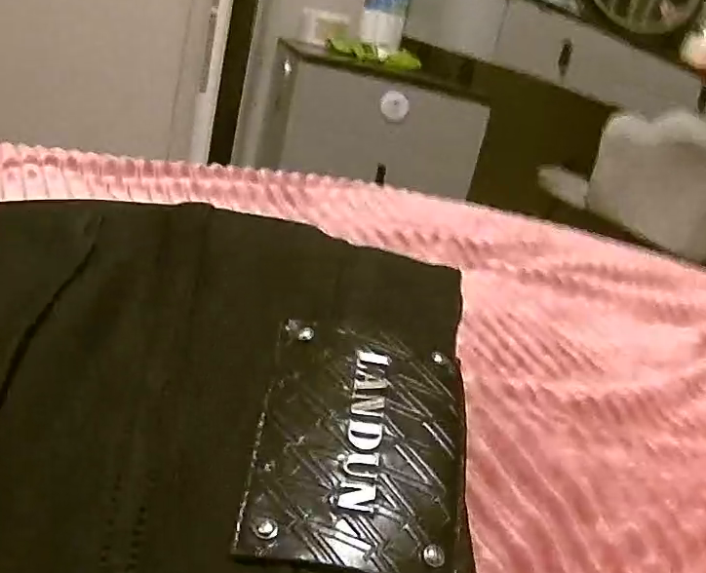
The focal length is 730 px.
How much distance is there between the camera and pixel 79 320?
0.19 meters

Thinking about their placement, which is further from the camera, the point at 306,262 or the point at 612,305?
the point at 612,305

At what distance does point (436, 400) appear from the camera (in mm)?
184

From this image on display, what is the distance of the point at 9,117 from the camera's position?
5.379 ft

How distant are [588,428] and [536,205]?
1.36m

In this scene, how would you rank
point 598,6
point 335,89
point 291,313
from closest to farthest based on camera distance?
point 291,313 < point 335,89 < point 598,6

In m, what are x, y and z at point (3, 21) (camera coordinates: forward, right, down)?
(1.558, -0.806, -0.691)

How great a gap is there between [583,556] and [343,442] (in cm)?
11.1

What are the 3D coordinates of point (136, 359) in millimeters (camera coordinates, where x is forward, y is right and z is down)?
(182, -56, 18)

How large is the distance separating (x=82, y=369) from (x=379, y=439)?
0.251 ft

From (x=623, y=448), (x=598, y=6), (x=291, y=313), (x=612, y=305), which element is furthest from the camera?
(x=598, y=6)

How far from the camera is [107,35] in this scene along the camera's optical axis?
163.6 cm

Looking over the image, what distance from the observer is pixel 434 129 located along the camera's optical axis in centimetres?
143.2

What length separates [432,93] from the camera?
140.4 centimetres

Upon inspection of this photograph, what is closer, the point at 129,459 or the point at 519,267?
the point at 129,459

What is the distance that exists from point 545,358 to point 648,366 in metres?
0.08

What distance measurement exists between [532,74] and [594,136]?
0.22 metres

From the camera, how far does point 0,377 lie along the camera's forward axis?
0.16 meters

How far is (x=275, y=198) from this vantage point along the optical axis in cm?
46.7

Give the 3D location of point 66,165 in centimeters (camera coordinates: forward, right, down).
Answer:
(43.5, -17.7, -8.3)

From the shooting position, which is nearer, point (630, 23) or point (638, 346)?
point (638, 346)

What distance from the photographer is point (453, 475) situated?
0.538 feet
